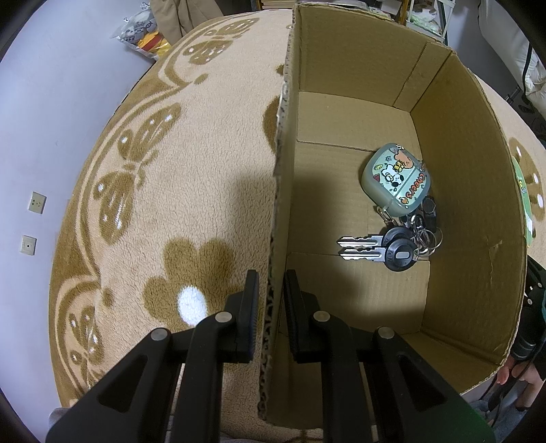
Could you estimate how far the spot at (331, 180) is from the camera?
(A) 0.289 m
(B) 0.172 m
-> B
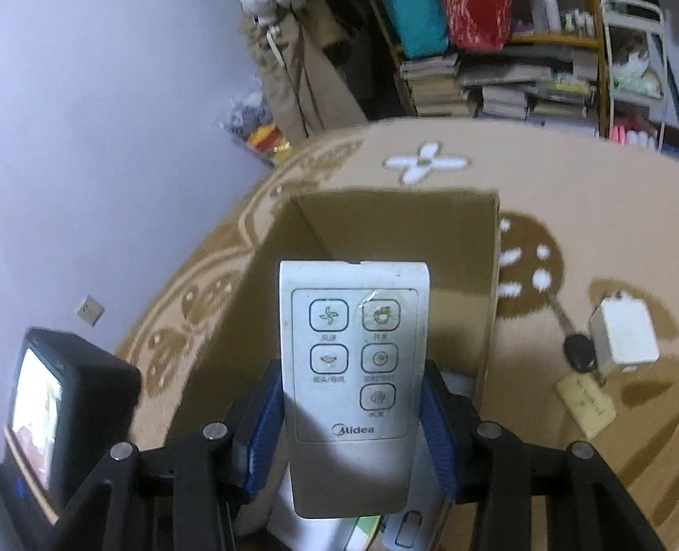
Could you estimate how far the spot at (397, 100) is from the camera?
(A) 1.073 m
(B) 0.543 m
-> A
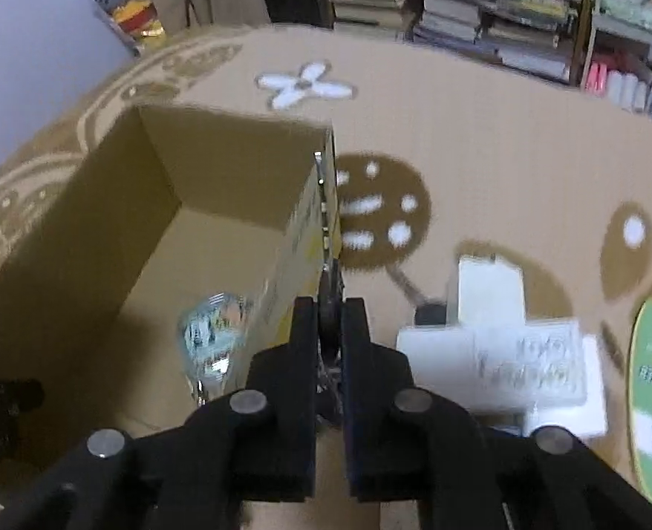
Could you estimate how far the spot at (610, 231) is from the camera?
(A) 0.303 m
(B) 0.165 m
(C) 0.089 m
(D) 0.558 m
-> A
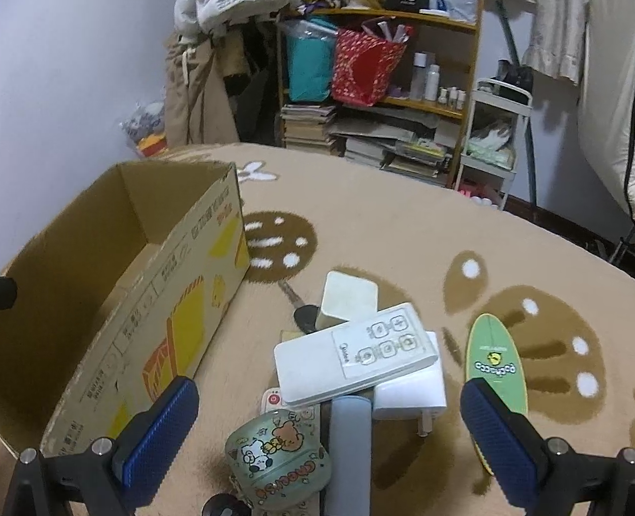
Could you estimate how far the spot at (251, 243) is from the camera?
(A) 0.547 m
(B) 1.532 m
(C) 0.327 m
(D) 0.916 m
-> C
